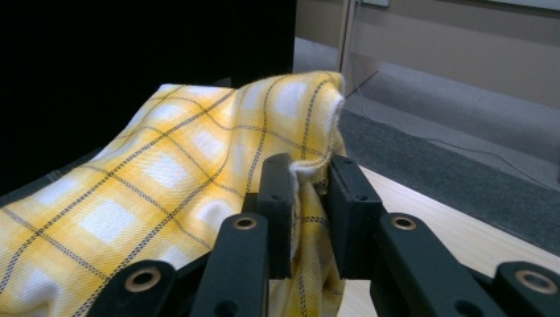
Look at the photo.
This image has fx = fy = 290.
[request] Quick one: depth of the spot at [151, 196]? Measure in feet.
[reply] 0.3
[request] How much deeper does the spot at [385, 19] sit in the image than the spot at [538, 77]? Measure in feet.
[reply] 0.7
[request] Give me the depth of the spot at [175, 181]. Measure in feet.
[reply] 0.4
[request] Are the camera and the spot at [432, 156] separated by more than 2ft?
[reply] Yes.
